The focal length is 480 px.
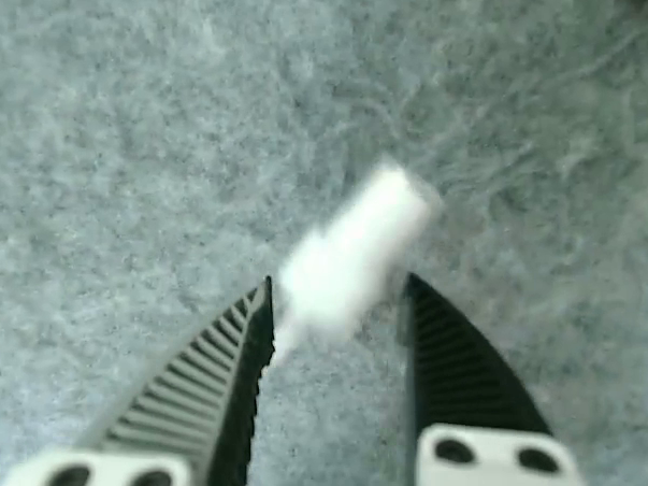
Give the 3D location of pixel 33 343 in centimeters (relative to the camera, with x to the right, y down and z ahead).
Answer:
(-10.6, 3.7, 17.8)

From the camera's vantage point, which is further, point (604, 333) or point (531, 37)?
point (604, 333)

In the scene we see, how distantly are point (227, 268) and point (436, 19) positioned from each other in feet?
0.329

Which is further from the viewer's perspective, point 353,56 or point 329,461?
point 329,461

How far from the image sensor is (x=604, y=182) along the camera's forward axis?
157 mm

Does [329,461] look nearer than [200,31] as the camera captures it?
No

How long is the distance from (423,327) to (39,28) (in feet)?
0.434

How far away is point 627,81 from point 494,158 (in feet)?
0.143

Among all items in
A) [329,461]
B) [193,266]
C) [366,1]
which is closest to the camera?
[366,1]

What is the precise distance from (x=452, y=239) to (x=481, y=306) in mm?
30

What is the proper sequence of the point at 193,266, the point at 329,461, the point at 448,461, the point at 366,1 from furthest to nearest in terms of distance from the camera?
the point at 329,461
the point at 193,266
the point at 366,1
the point at 448,461

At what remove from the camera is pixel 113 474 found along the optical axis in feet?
0.230

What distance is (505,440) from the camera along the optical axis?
0.253 feet

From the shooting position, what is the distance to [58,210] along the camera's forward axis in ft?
0.515

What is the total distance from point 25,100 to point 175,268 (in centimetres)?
6.7

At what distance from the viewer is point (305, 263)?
0.166m

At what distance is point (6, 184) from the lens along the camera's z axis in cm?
15.4

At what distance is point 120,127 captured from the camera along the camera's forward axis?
14.7 cm

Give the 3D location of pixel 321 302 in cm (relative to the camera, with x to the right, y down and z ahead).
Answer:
(-0.1, 2.1, 17.2)

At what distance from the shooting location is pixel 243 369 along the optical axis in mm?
101

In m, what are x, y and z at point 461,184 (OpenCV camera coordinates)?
(0.045, -0.019, 0.157)

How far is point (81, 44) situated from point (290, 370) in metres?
0.127

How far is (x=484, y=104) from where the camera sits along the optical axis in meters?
0.147
